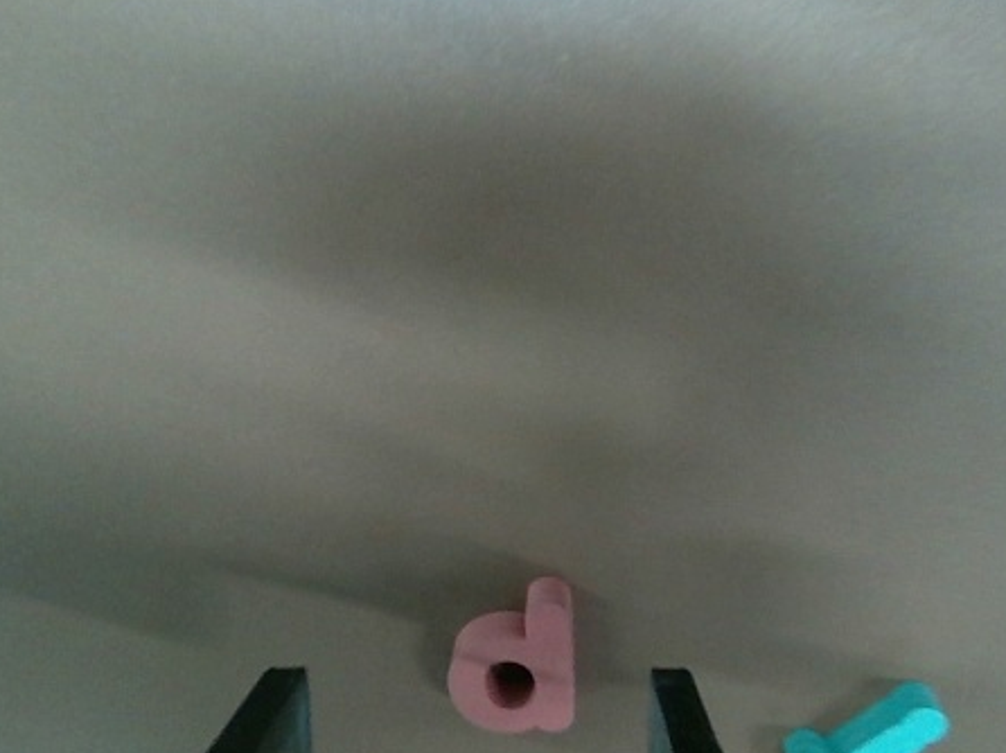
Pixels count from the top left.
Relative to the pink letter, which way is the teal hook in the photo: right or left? Right.
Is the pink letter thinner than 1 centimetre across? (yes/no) No.
